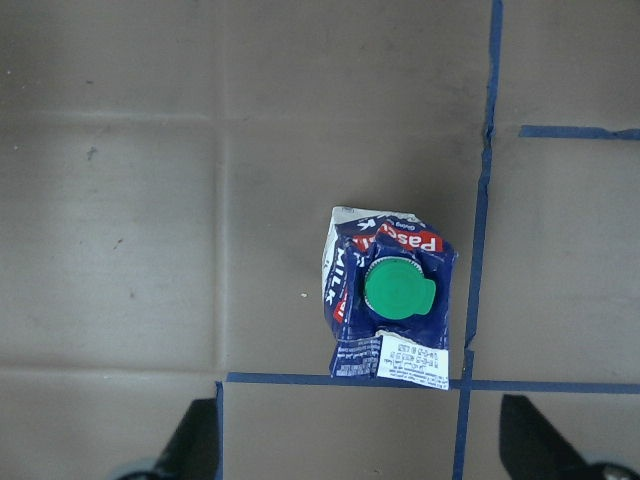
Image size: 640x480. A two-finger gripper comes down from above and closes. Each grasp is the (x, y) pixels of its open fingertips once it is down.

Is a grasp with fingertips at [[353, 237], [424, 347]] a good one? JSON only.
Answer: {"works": false, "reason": "finger_hits_object"}

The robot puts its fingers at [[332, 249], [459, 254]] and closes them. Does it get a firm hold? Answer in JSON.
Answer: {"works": true}

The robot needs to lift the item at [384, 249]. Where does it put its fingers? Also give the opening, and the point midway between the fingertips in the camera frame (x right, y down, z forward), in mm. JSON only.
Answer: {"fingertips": [[322, 289], [457, 297]], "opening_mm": 76, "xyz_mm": [38, 29, 261]}

